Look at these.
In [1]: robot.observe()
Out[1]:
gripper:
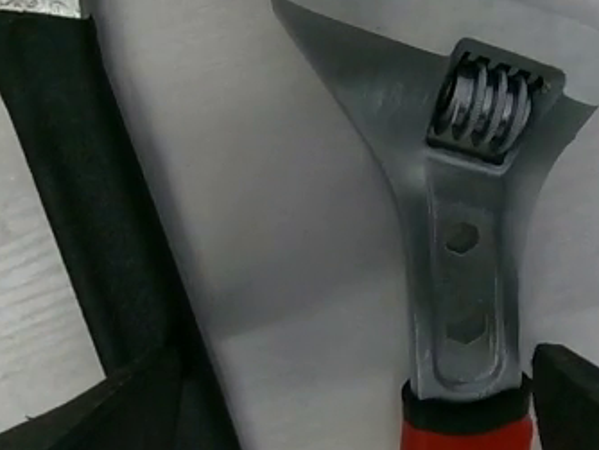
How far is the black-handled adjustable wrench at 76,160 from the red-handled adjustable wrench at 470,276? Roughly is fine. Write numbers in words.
seventy-eight millimetres
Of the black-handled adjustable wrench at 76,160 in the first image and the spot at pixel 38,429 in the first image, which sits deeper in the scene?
the black-handled adjustable wrench at 76,160 in the first image
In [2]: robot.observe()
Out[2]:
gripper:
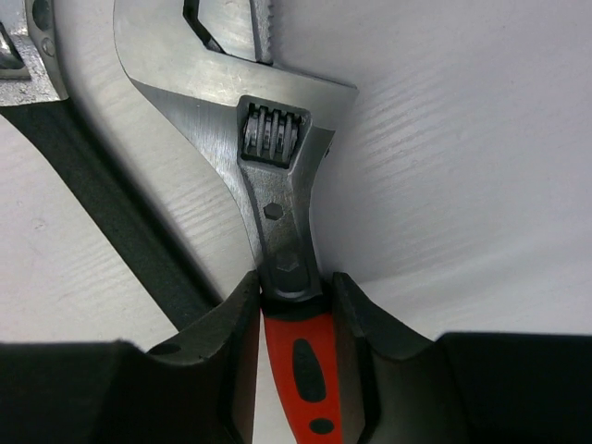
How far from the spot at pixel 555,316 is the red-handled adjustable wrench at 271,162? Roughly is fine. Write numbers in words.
one hundred thirty-eight millimetres
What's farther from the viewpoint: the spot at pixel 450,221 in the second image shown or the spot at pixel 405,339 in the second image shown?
the spot at pixel 450,221 in the second image shown
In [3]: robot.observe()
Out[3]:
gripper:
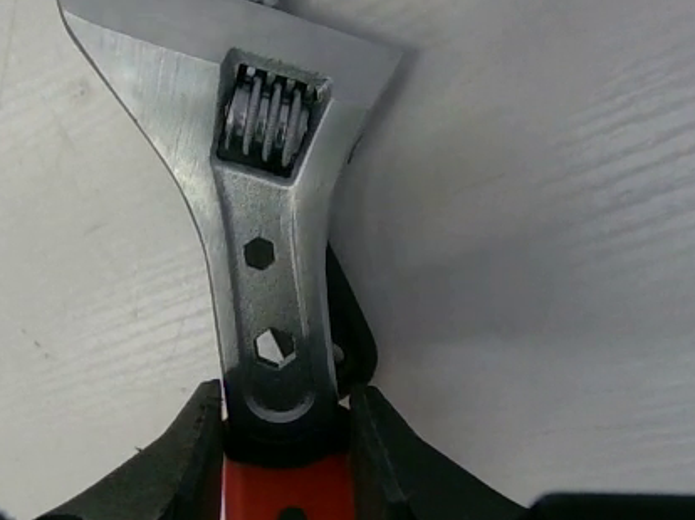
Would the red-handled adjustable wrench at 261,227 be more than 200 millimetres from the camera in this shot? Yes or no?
no
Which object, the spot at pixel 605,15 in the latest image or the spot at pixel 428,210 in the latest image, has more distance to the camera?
the spot at pixel 428,210 in the latest image
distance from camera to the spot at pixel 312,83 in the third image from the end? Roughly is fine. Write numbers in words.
one hundred thirty-four millimetres
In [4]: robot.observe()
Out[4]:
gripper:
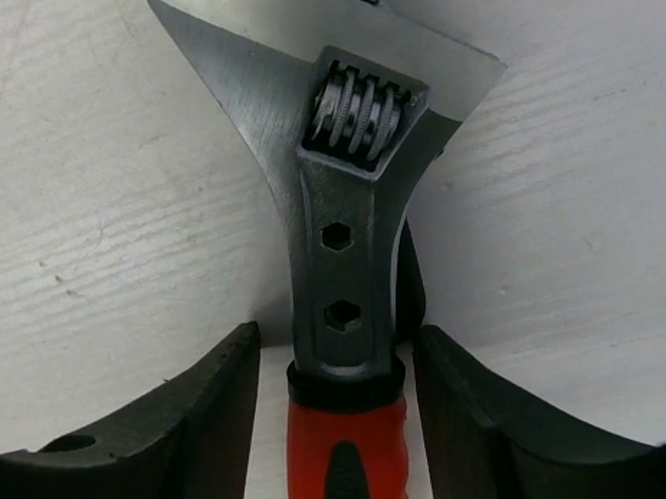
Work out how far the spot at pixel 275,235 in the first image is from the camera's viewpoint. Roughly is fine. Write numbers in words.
one hundred forty-six millimetres
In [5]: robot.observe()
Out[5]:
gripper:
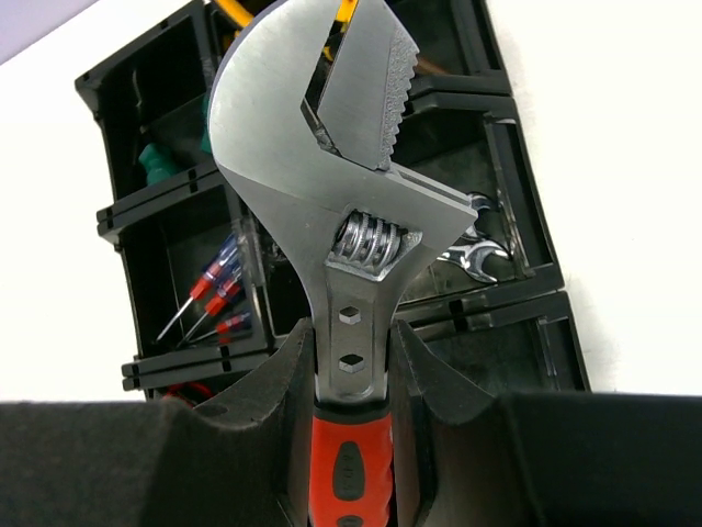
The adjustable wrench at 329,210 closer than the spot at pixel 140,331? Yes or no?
yes
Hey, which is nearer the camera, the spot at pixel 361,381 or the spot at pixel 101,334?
the spot at pixel 361,381
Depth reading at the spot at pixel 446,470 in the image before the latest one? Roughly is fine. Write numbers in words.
one hundred six millimetres
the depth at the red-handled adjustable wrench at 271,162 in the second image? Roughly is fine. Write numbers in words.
one hundred six millimetres
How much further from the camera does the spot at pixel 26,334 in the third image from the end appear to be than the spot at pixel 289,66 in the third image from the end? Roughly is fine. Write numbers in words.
sixty-eight millimetres
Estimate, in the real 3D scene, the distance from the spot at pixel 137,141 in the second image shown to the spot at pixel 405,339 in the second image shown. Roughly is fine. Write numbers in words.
one hundred two millimetres
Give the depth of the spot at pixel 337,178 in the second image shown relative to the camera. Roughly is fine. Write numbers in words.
one hundred twenty-five millimetres
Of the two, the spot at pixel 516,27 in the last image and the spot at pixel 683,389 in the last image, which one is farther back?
the spot at pixel 516,27 in the last image
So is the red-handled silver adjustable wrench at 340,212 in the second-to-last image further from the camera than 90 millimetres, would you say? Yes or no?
yes
